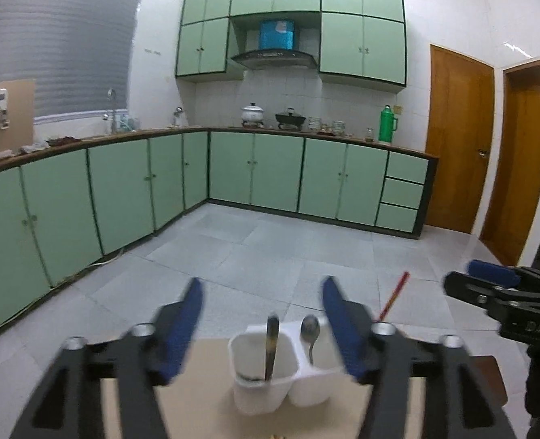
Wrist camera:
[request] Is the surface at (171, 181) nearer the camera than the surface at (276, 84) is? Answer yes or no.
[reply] Yes
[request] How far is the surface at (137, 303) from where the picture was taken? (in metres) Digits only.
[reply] 1.08
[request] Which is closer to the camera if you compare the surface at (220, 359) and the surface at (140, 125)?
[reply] surface at (220, 359)
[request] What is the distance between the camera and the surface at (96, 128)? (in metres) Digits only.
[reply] 1.54
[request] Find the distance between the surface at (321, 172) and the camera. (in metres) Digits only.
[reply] 2.10
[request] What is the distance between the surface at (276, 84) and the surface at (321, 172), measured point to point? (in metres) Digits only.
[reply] 1.16
